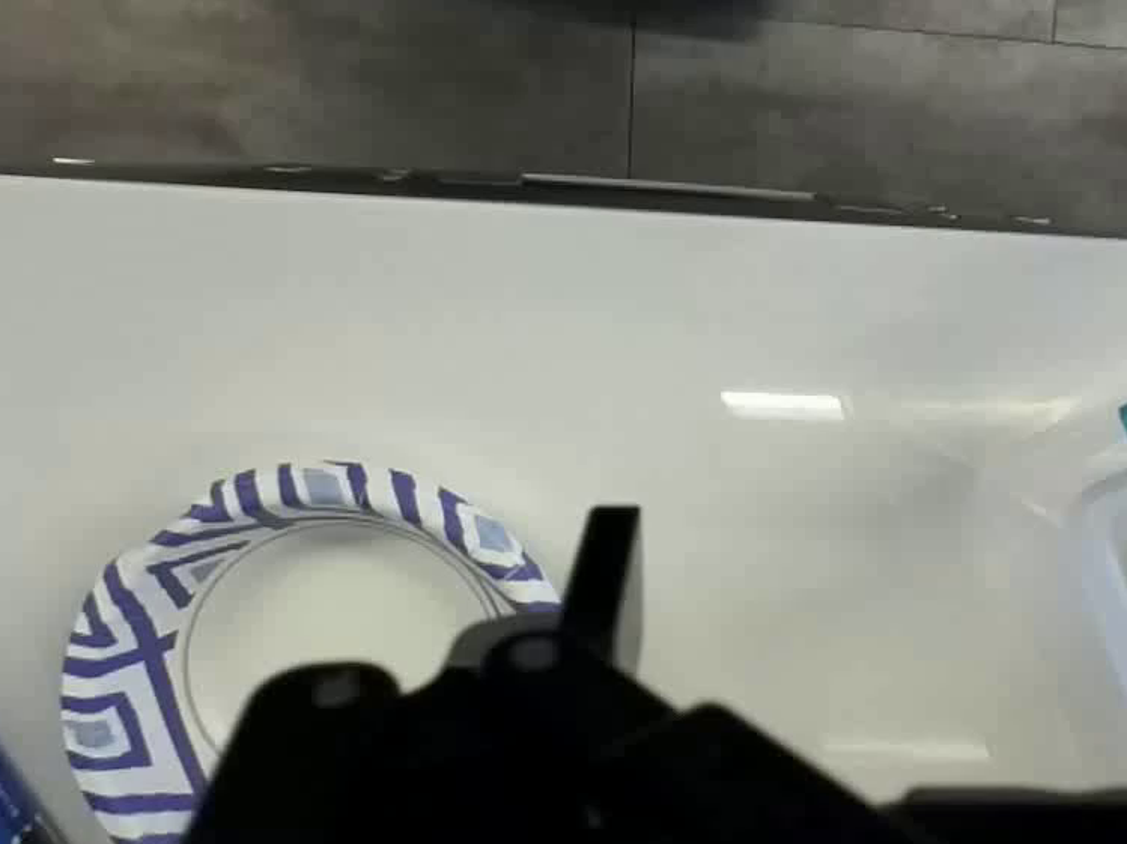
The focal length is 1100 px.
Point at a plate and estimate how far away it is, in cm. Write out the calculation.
Position in the image: (330, 561)
Edge pixels: (68, 754), (460, 496)
Apparent size = √((460 − 68)² + (754 − 496)²) = 469 px
Real size ≈ 13.8 cm
Depth = focal length × real size / apparent size = 1100 × 13.8 / 469 = 32.4 cm
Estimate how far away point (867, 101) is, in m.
1.144
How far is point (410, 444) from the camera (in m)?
0.358
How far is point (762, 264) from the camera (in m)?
0.363
